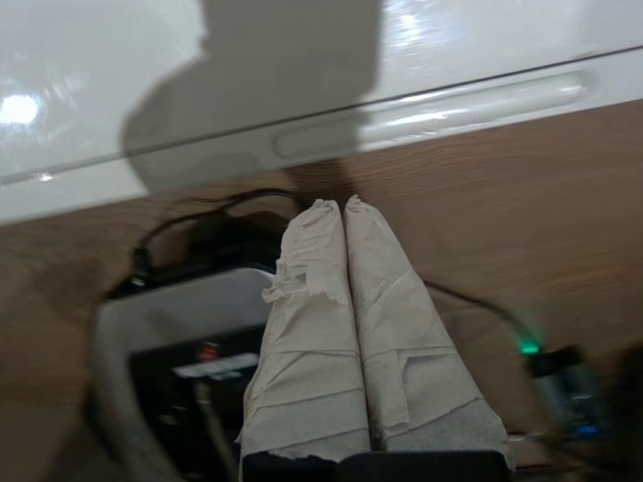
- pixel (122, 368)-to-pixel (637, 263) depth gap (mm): 151
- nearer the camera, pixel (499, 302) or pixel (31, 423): pixel (499, 302)
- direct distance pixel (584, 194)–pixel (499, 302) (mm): 243
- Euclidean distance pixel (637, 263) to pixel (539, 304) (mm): 177
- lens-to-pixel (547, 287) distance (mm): 918
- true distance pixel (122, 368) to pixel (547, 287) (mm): 753
